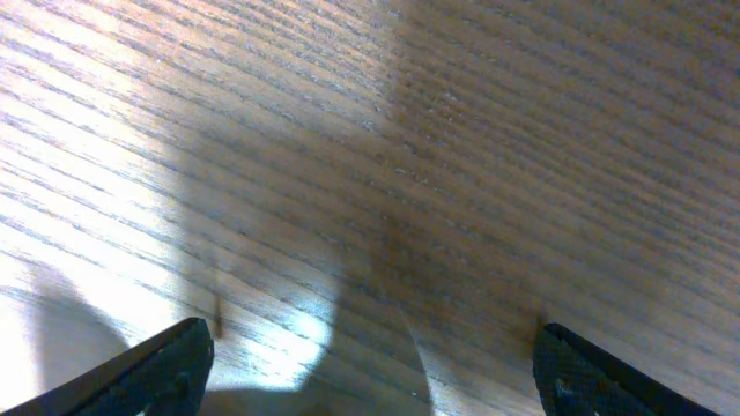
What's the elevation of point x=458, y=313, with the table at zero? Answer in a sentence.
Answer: Its height is 0.0 centimeters.
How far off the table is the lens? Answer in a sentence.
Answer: The camera is at 9.0 centimeters.
